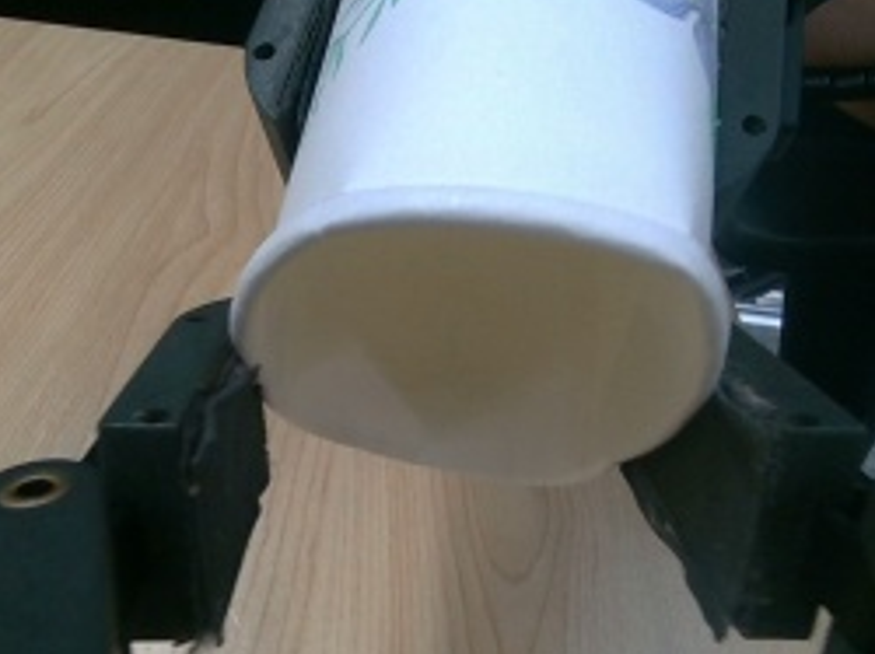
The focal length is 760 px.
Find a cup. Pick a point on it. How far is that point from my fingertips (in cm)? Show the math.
Where the fingertips would meet: pixel (466, 381), depth ≈ 11.2 cm
Cup: pixel (477, 323), depth ≈ 8.0 cm
Forward = object depth − fingertip depth = 8.0 − 11.2 = -3.2 cm
Right of the fingertips ≈ -0.2 cm
Down from the fingertips ≈ -0.7 cm
Total distance = √(forward² + right² + down²) = √((-3.2)² + (-0.2)² + (-0.7)²) = 3.3 cm
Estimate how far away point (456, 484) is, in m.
0.238
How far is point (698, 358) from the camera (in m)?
0.079
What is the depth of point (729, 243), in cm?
33.0
